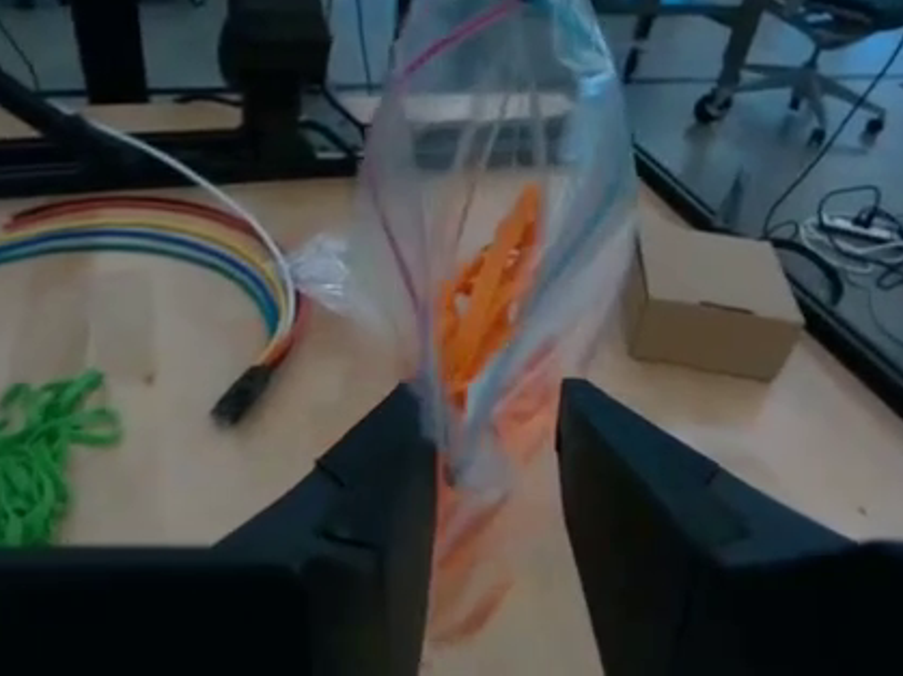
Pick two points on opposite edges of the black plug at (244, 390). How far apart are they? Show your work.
Actual span ≈ 4.5 cm
Edges: (220, 421), (266, 364)
Span in pixels = √((266 − 220)² + (421 − 364)²) = 73 px
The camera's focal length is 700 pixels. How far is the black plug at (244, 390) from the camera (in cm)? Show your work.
Distance = focal length × actual span ÷ span in pixels = 700 × 4.5 ÷ 73 = 43.2 cm
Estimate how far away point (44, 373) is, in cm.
42.7
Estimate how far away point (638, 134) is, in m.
2.755
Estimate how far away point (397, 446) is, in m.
0.080
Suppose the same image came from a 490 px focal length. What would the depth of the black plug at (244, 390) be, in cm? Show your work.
Distance = focal length × actual span ÷ span in pixels = 490 × 4.5 ÷ 73 = 30.2 cm
